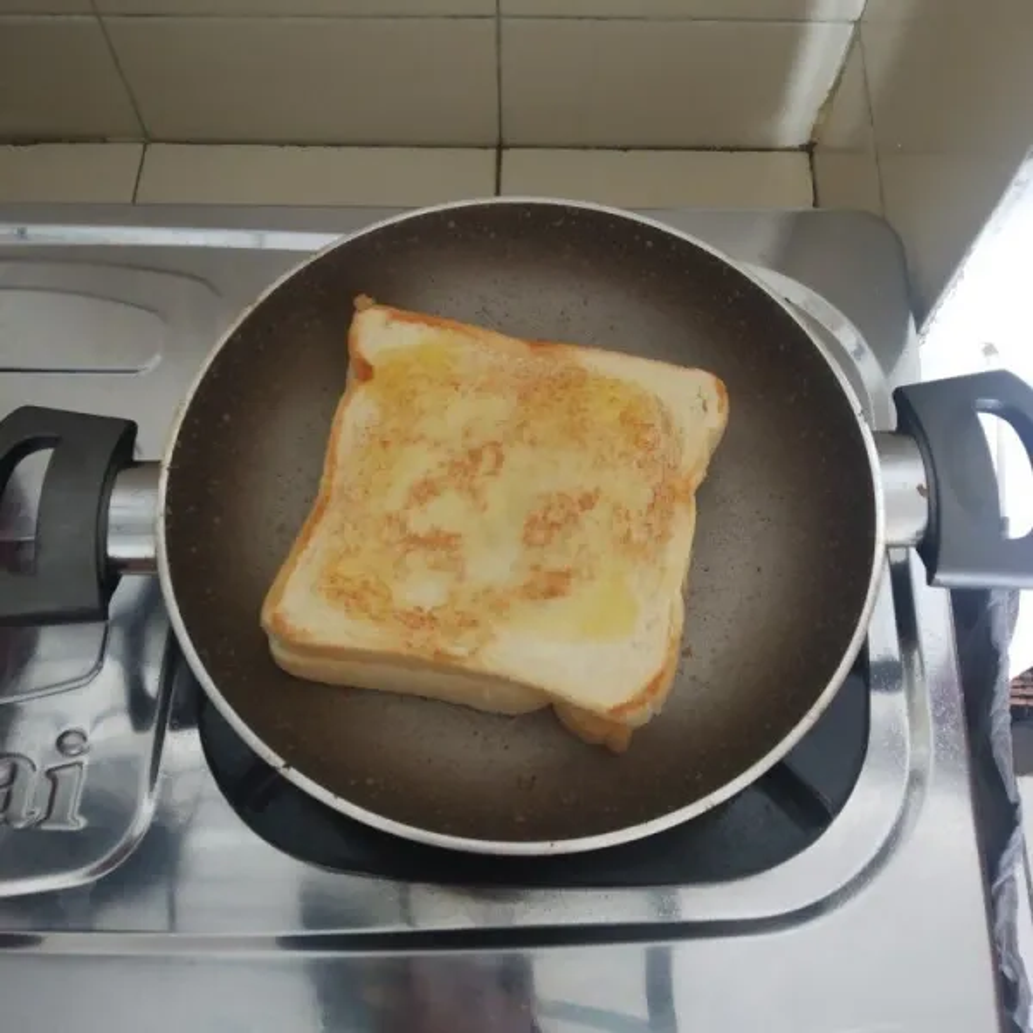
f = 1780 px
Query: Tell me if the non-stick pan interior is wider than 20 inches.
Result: no
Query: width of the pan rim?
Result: 8.0 inches
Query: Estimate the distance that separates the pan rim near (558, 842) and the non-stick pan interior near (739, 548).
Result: 4.9 inches
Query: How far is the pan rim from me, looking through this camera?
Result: 19.6 inches
